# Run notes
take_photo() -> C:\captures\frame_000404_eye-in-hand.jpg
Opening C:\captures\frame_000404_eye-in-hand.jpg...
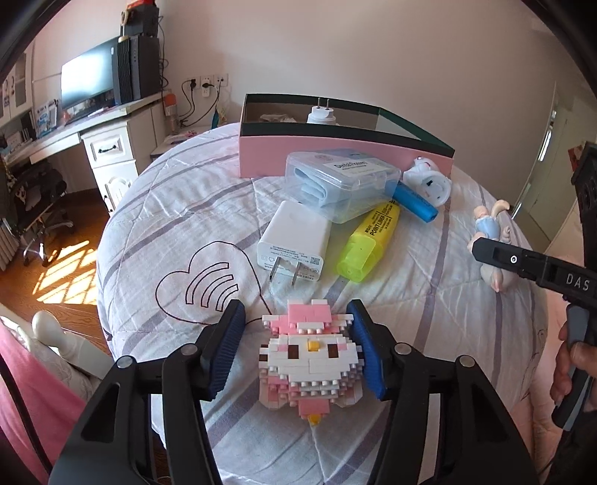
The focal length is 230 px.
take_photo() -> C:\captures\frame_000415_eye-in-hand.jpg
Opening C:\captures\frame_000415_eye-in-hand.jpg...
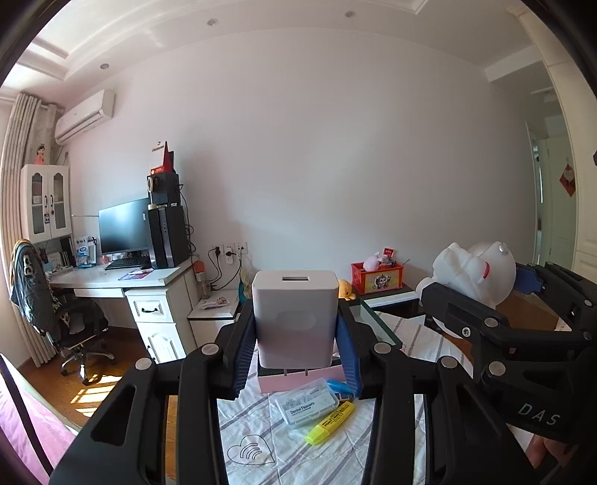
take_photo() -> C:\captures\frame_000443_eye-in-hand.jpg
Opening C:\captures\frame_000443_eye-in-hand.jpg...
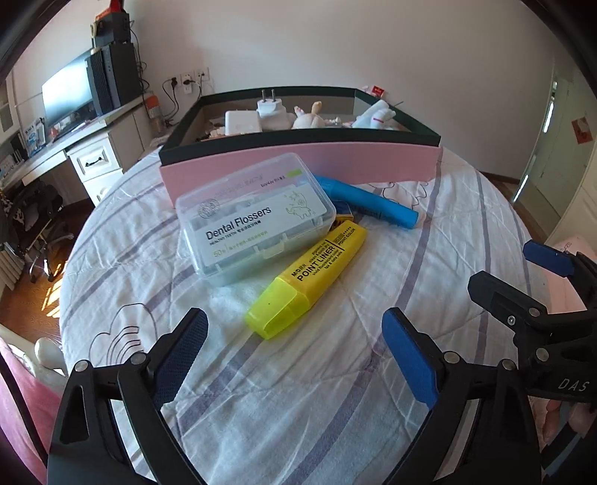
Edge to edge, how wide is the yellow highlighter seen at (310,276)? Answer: 25 millimeters.
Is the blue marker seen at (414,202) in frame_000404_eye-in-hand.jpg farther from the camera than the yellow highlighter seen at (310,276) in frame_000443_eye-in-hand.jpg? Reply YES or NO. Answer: YES.
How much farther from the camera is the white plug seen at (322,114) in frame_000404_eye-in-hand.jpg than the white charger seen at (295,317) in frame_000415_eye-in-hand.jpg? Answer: 171 millimeters.
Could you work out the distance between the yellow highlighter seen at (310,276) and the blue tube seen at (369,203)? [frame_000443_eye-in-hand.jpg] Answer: 84 millimeters.
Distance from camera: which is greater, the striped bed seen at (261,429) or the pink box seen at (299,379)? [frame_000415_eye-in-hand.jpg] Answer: The pink box.
